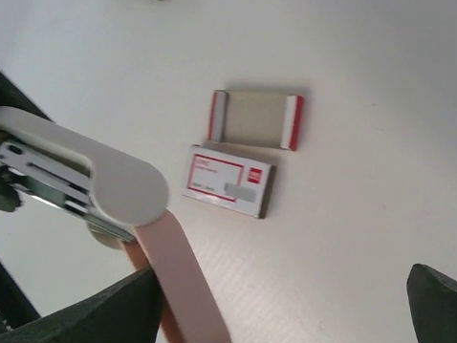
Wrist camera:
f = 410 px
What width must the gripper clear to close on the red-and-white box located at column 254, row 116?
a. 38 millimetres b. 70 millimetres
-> a.
